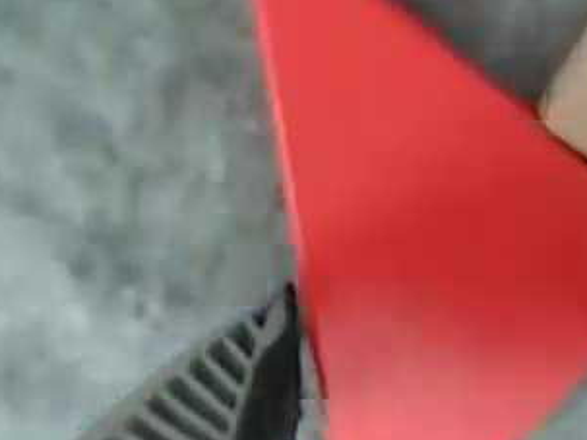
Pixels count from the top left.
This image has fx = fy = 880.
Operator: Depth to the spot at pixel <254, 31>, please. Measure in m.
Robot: About 0.108 m
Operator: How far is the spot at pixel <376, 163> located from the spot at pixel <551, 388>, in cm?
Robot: About 3.9 cm
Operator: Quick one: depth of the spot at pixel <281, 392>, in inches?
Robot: About 4.5 in
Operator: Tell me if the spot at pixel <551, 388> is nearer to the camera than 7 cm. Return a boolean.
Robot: False
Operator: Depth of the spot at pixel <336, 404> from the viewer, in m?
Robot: About 0.116 m
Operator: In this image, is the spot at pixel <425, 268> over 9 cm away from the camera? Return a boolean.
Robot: True
